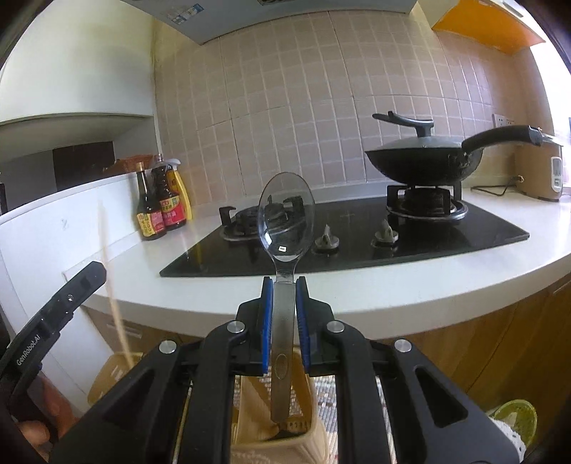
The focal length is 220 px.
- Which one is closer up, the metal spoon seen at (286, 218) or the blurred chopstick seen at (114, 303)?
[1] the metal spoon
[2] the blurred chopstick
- 1
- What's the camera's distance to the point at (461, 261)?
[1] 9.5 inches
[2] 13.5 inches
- 1
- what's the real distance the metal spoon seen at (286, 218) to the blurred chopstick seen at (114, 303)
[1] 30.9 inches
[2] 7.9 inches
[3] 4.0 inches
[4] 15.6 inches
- 4
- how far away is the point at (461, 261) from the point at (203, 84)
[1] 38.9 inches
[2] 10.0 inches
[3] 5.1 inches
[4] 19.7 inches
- 1
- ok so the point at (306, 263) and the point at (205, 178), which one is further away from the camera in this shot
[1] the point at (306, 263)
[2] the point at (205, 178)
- 2
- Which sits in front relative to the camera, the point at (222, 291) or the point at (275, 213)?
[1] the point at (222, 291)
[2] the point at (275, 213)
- 2
